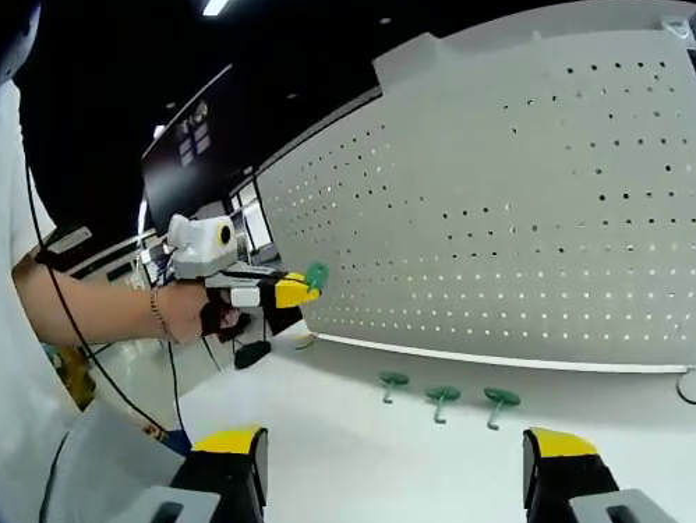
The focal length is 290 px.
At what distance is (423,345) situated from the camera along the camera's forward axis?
0.427 m

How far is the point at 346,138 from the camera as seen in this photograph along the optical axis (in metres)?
0.395

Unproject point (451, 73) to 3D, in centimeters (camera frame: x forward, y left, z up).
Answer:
(26.2, -10.2, 21.1)

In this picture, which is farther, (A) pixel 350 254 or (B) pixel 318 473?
(A) pixel 350 254

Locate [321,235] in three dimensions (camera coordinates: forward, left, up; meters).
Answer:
(0.505, 0.046, 0.046)

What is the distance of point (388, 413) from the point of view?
32.6cm

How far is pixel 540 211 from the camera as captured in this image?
250mm

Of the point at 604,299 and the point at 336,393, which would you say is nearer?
the point at 604,299

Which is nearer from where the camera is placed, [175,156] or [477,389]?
[477,389]

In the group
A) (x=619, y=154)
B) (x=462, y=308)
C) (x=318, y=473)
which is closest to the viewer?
(x=619, y=154)

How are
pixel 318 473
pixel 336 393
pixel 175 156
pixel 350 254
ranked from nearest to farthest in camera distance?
pixel 318 473, pixel 336 393, pixel 350 254, pixel 175 156

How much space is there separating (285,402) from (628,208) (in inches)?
20.41

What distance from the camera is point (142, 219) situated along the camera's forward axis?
447.0 cm

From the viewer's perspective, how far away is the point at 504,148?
25.5 cm

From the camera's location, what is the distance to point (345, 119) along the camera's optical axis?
0.386 meters

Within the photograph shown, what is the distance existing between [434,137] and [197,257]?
0.976 ft

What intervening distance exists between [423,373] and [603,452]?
0.269 m

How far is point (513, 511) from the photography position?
14.0 centimetres

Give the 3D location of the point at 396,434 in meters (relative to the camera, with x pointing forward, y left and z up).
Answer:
(0.285, -0.050, -0.192)

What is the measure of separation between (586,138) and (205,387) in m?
0.772

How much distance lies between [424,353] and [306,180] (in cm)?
34.3

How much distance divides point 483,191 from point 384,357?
1.005 feet

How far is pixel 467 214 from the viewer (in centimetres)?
31.0
